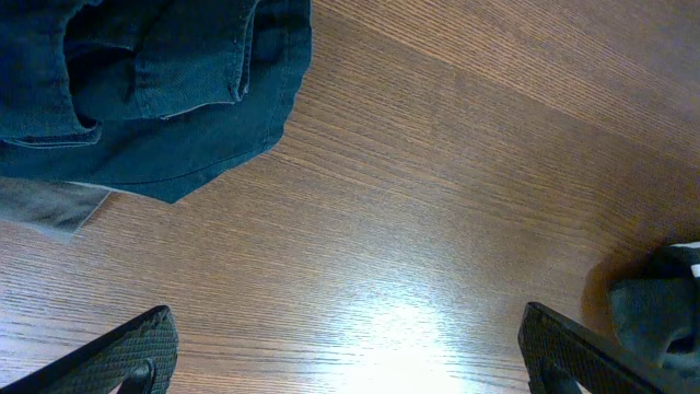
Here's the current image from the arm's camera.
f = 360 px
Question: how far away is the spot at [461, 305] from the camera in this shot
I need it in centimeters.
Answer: 32.1cm.

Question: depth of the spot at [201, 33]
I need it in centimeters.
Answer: 12.2cm.

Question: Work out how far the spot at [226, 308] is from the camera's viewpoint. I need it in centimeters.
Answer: 26.5cm.

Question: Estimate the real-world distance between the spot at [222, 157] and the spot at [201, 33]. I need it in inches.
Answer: 2.8in.

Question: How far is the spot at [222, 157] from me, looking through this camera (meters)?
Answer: 0.183m.

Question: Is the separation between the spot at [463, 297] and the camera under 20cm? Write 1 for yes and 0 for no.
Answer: 0

